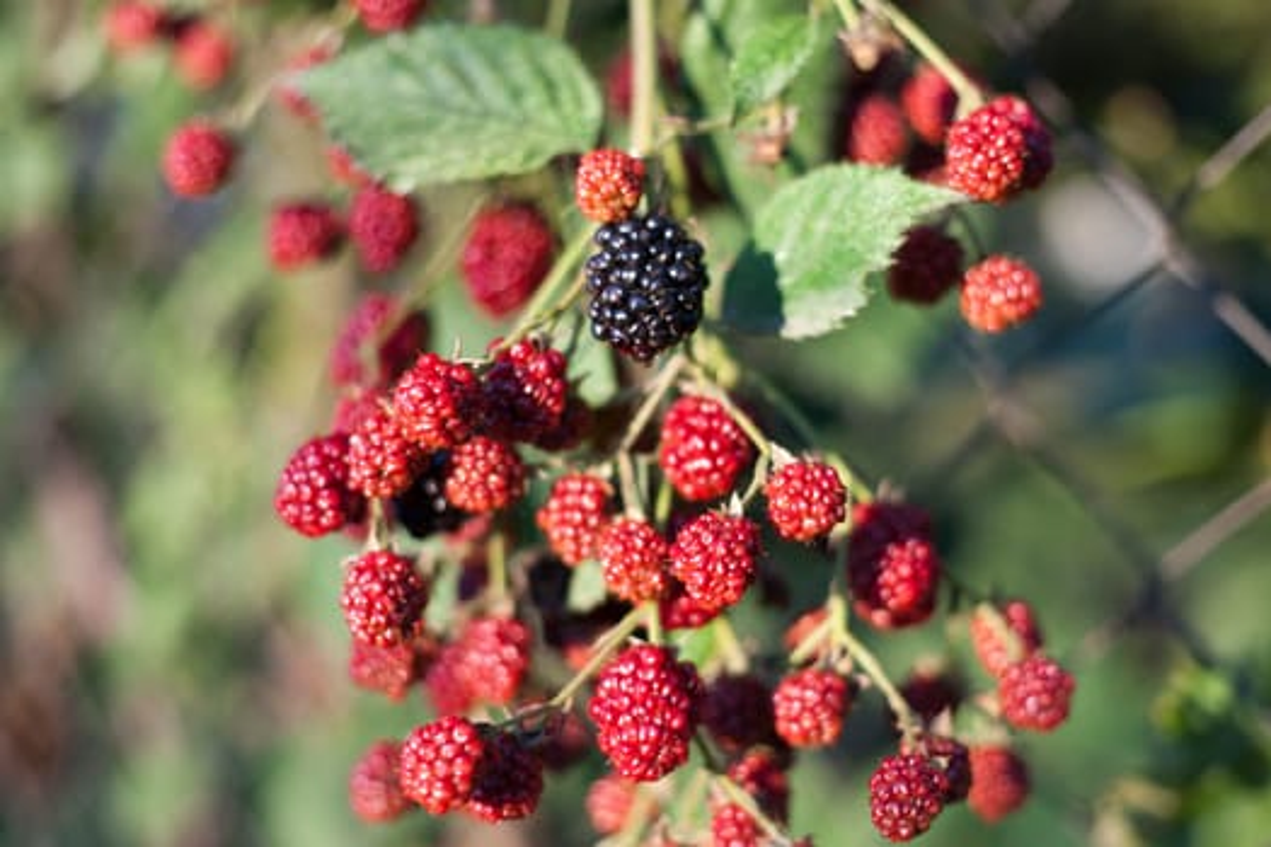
Input: What's the straight distance from the green leaf at (456,102) over to the dark red berry at (645,712)? A rough figure will do.
Output: Approximately 11 centimeters.
Input: If you measured the green leaf at (456,102) with a tape, what would you get along its longest side? A rough figure will do.
Output: Approximately 5 centimeters.
Input: In this image, is the green leaf at (456,102) narrower than 1 centimeter?
Output: No.
